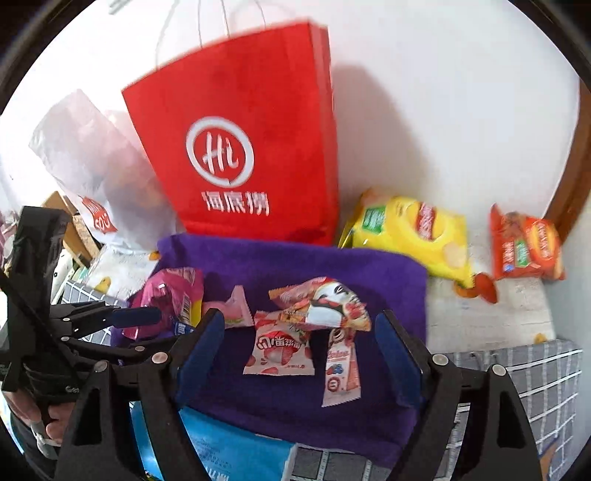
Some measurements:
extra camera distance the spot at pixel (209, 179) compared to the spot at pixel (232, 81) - 9.5 centimeters
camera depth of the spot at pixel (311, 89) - 14.1 centimeters
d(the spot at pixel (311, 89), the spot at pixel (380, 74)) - 14.3 centimeters
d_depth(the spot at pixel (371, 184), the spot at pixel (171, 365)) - 25.8 centimeters
